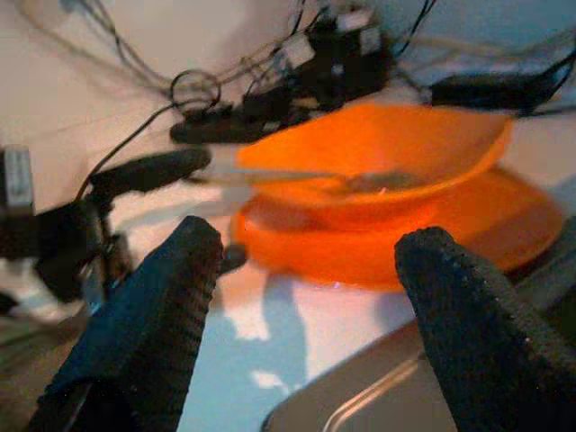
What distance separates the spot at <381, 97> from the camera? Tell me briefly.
About 23.5 in.
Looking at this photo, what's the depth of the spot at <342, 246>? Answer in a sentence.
That's 10.4 in.
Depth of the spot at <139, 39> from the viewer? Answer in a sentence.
It's roughly 25.0 in from the lens.
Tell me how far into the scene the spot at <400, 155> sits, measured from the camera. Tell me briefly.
Roughly 12.6 in.
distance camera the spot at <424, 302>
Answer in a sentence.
The spot at <424, 302> sits about 3.5 in away.
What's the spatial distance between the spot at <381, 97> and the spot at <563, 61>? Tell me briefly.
approx 10.0 in
